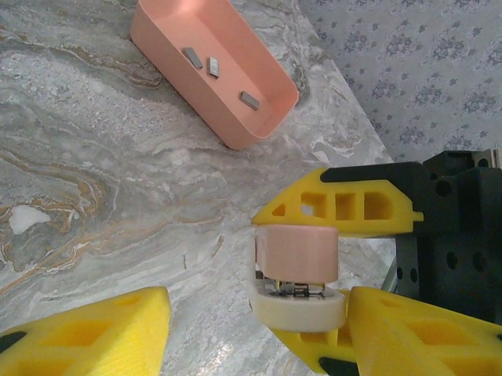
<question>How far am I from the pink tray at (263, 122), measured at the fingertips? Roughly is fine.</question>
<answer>~13 in.</answer>
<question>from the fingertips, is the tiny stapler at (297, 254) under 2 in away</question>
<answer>Yes.</answer>
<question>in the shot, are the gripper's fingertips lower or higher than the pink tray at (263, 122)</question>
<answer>Lower.</answer>
